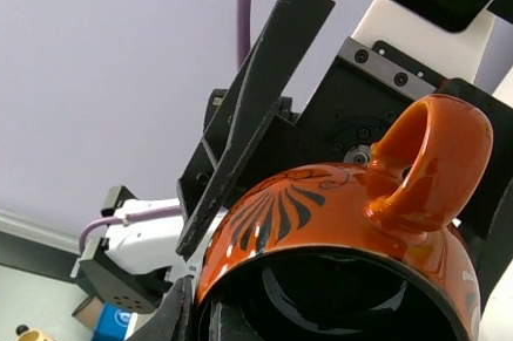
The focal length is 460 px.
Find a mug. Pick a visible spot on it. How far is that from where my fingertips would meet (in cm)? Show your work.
Where the fingertips would meet: pixel (205, 287), depth ≈ 14.9 cm
Mug: pixel (396, 312), depth ≈ 14.9 cm
Forward = object depth - fingertip depth = 14.9 - 14.9 = 0.0 cm
Right of the fingertips ≈ 6.2 cm
Down from the fingertips ≈ 0.8 cm
Straight-line distance = √(forward² + right² + down²) = √(0.0² + 6.2² + 0.8²) = 6.3 cm
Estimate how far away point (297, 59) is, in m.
0.184
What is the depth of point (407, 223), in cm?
10.5
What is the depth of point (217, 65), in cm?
67.1
